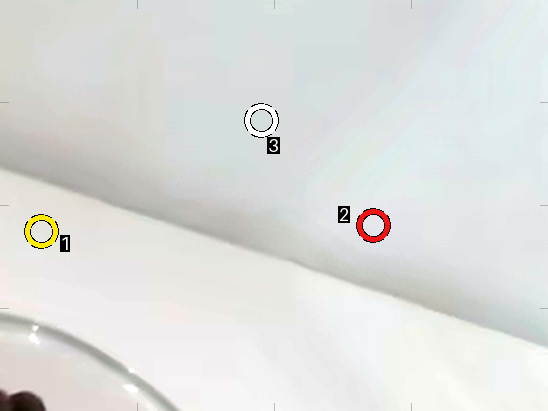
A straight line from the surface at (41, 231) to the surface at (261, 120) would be 4.7in long.
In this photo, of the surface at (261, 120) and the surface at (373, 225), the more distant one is the surface at (373, 225).
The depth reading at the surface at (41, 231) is 16.8in.
